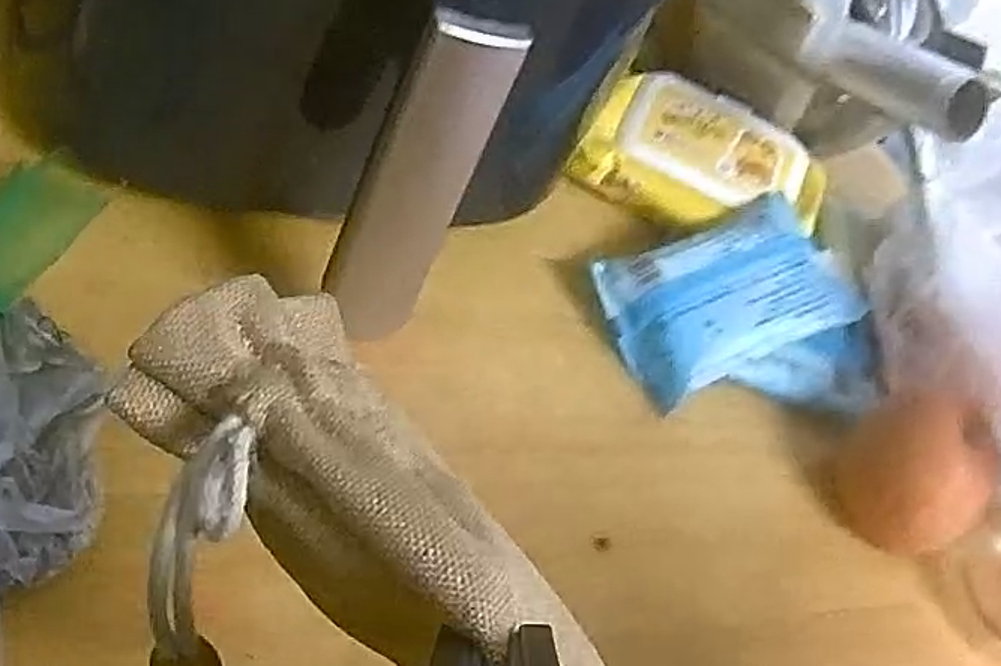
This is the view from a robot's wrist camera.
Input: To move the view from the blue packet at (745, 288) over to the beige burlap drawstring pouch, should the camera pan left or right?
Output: Left.
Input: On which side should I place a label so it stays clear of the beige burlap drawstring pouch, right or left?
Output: Right.
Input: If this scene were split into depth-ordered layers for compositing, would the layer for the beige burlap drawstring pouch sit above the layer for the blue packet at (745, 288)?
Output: Yes.
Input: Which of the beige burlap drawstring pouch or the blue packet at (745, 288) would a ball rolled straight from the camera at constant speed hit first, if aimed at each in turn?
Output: The beige burlap drawstring pouch.
